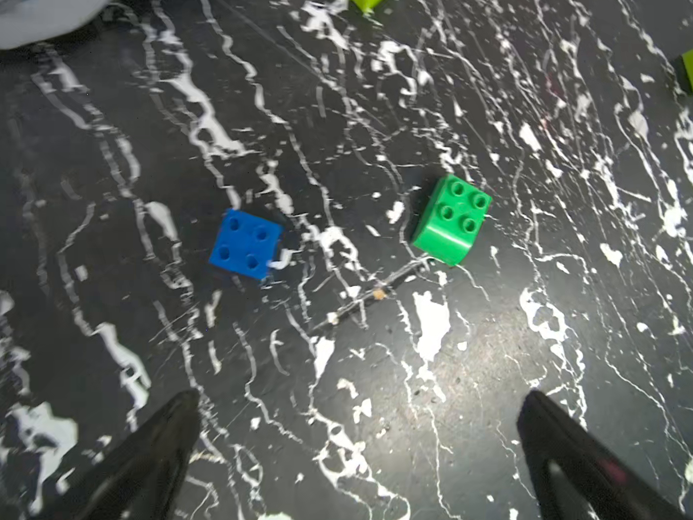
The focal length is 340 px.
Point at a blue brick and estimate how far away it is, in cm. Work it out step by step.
Pixel: (247, 244)
Opposite edges: (217, 234), (275, 255)
Span in pixels = sqrt((275 - 217)^2 + (255 - 234)^2) = 62 px
True span: about 3.5 cm
Distance = focal length * true span / span in pixels = 340 * 3.5 / 62 = 19.2 cm
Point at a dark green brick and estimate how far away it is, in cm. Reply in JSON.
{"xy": [451, 219], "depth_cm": 20.7}
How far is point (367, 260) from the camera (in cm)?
22.3
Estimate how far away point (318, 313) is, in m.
0.217
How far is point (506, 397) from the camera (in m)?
0.229
